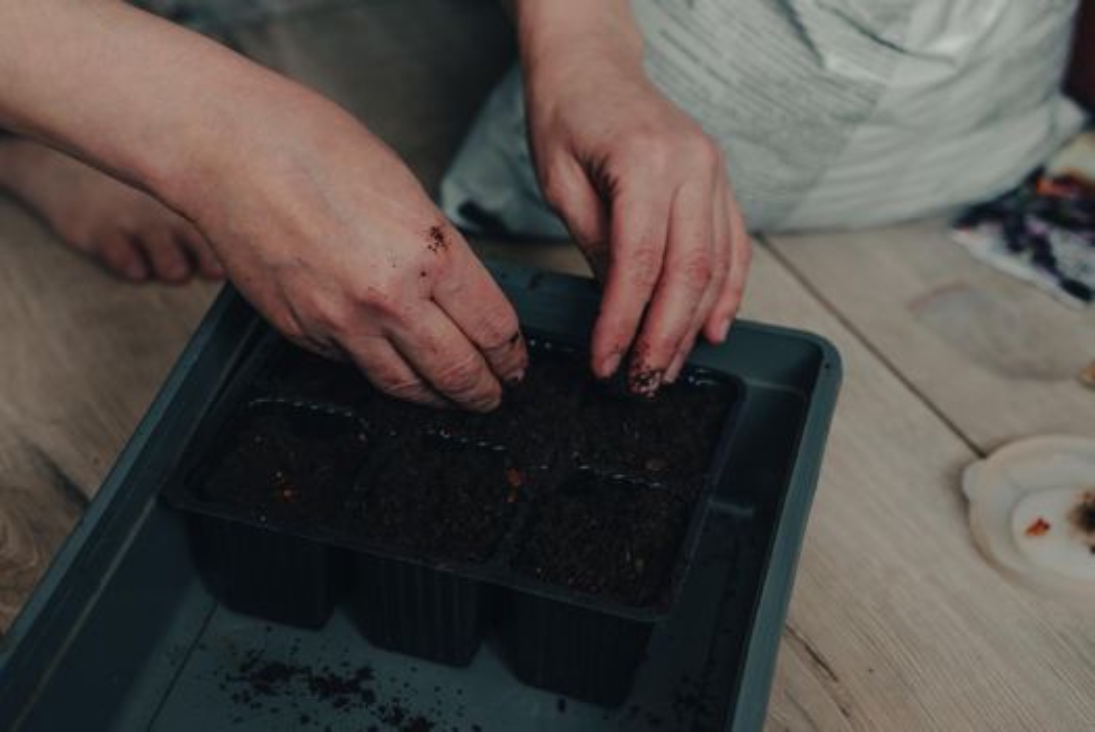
### Find the distance between the black plastic seedling tray @ (515, 515) and the point at (571, 51). Answer in cm. Answer in a sentence.
The segment joining the black plastic seedling tray @ (515, 515) and the point at (571, 51) has a length of 17.1 centimeters.

### Quick one: the point at (933, 507) or the point at (322, 277), which is farther out from the camera? Answer in a sentence.
Between the point at (322, 277) and the point at (933, 507), the more distant from the lens is the point at (933, 507).

### Where along the depth axis is the point at (571, 51), counting from the camera? Answer in cm. Answer in a sentence.
In camera coordinates, the point at (571, 51) has a depth of 65.6 centimeters.

